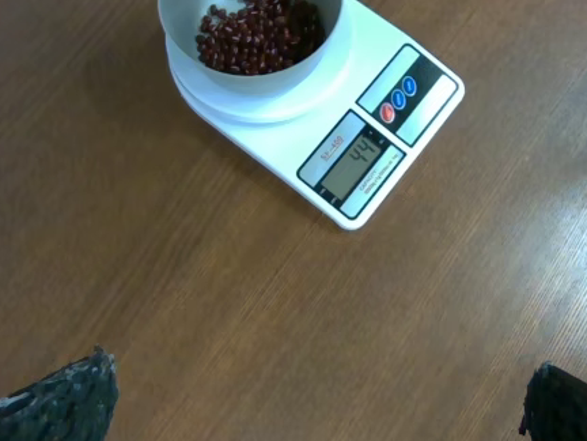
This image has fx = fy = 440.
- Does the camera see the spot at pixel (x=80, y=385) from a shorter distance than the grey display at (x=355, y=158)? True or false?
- true
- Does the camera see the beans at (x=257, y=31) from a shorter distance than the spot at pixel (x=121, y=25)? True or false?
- true
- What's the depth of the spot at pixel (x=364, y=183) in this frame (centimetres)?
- approx. 32.8 cm
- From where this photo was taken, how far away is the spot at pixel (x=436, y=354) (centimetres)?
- approx. 31.2 cm
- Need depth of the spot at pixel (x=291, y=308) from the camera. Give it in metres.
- approx. 0.326 m
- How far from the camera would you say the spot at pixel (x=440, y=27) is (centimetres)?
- approx. 37.3 cm
